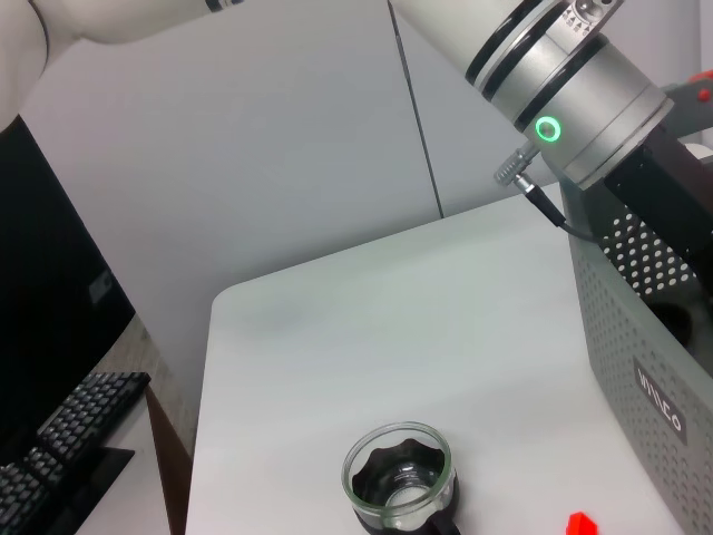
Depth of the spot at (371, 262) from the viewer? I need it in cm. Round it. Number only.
76

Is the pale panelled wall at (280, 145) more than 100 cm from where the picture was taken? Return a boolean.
false

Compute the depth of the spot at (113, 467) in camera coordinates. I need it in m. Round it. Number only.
0.90

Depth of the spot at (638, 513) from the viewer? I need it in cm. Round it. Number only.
42

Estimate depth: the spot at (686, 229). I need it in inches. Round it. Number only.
14

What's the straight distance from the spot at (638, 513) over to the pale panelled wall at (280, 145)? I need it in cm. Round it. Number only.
51

